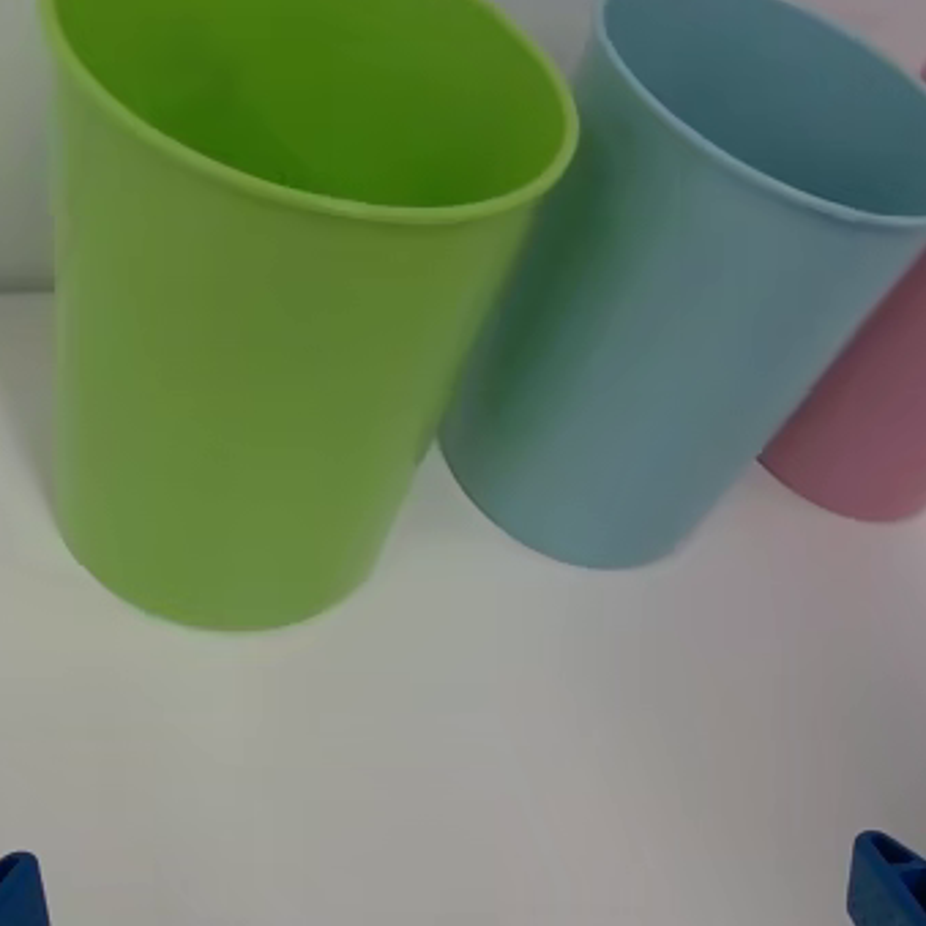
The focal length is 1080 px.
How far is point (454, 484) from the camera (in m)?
0.542
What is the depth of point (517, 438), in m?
0.496
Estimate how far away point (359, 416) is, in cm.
35.9
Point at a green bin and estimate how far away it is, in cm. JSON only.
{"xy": [277, 211], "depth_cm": 28.0}
